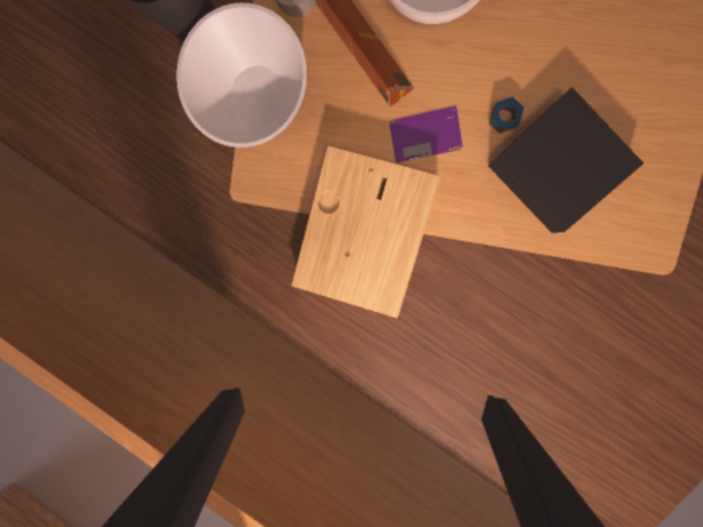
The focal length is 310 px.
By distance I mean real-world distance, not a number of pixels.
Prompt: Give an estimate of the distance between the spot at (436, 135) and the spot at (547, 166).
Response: 135 millimeters.

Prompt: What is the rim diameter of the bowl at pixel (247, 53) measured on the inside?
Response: 151 millimeters.

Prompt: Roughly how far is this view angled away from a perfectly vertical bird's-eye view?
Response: 9°.

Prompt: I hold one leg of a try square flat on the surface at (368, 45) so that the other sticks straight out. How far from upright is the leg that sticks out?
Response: 49°.

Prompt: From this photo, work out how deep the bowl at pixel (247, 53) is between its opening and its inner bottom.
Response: 44 millimeters.

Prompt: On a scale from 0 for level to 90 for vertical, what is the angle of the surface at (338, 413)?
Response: 90°.

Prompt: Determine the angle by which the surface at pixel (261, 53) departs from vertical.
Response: 46°.

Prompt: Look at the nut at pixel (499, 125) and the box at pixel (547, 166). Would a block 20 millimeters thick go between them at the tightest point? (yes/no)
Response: No.

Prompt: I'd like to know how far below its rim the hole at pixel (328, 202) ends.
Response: 5 millimeters.

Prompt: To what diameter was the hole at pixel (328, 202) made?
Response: 27 millimeters.

